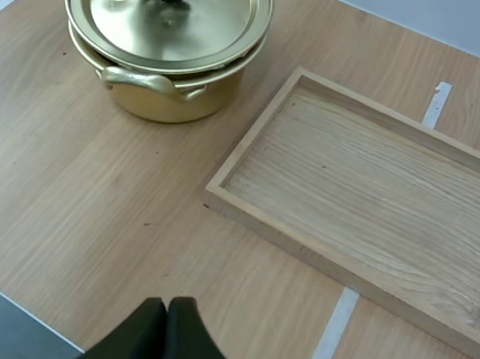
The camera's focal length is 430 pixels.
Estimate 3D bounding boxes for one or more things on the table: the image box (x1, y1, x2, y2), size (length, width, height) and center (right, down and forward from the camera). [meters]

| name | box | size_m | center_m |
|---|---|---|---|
| gold pot | [69, 24, 264, 123] | [0.144, 0.057, 0.090] | [-0.059, -0.066, 0.343] |

